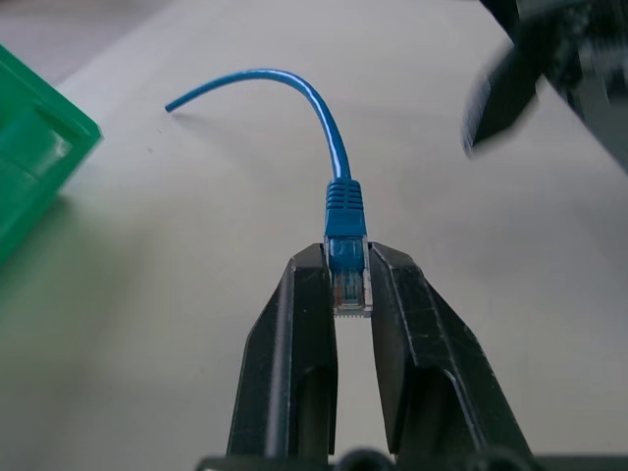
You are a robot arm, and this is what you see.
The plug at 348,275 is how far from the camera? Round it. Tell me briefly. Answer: The camera sees the plug at 348,275 at a depth of 9 cm.
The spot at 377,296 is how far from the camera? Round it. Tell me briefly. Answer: The camera sees the spot at 377,296 at a depth of 8 cm.
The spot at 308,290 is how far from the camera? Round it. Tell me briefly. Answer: The camera sees the spot at 308,290 at a depth of 7 cm.
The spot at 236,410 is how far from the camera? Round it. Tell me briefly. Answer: The camera sees the spot at 236,410 at a depth of 6 cm.
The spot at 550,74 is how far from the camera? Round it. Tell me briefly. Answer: The camera sees the spot at 550,74 at a depth of 18 cm.
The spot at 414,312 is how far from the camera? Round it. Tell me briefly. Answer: The camera sees the spot at 414,312 at a depth of 7 cm.
